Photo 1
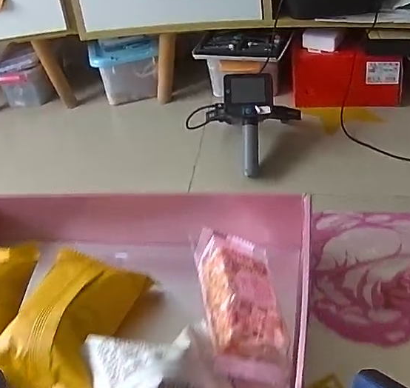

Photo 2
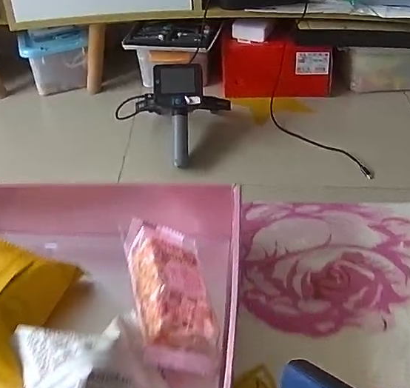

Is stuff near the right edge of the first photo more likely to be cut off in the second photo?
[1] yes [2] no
2
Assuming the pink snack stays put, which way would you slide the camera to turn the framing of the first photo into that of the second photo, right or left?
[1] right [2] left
1
